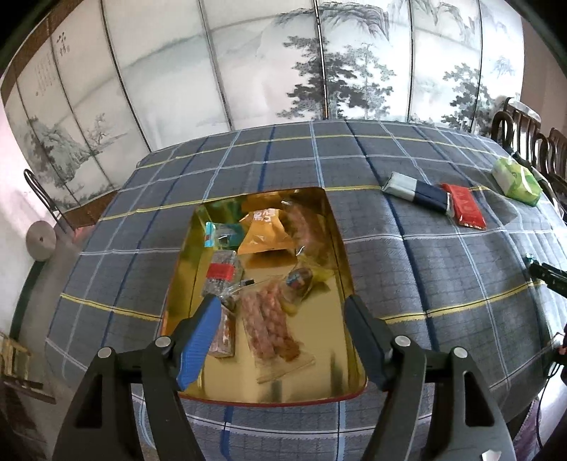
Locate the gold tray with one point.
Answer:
(330, 376)

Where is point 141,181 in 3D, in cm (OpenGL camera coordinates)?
(-38.0, 16.0, -48.4)

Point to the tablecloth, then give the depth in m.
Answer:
(408, 269), 0.228 m

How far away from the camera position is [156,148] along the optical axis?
101.6cm

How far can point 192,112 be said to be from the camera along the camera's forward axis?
2.984ft

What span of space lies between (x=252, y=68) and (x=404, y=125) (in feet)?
2.334

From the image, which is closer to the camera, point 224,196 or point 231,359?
point 231,359

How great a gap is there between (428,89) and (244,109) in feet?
3.296

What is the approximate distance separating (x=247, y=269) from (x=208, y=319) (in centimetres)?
17.2

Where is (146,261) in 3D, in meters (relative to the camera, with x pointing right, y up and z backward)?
(-0.215, -0.032, -0.295)

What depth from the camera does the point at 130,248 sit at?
12.56 inches

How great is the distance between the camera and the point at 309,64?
28.74 inches

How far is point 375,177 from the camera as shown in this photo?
349mm

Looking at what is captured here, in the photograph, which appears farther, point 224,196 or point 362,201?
point 224,196

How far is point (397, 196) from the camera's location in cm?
31.0

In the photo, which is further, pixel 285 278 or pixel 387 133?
pixel 387 133

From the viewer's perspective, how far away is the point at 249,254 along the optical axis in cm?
27.7

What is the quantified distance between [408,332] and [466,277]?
121mm

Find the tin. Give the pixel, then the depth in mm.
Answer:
(330, 340), 195 mm

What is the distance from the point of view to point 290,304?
0.715 feet

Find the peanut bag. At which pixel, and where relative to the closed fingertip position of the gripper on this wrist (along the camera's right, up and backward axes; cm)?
(270, 325), offset (-1.1, -4.3, -6.1)
